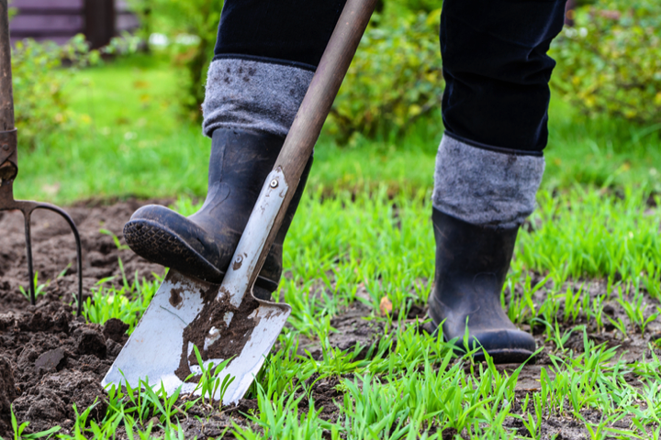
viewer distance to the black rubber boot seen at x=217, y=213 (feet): 4.6
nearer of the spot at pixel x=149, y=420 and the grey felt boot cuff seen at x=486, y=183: spot at pixel x=149, y=420
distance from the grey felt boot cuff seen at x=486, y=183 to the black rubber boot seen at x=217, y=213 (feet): 1.4
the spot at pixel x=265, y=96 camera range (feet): 4.6
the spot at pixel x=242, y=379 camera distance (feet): 4.4
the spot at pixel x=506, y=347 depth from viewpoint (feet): 4.9
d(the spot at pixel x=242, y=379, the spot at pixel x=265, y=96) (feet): 1.3
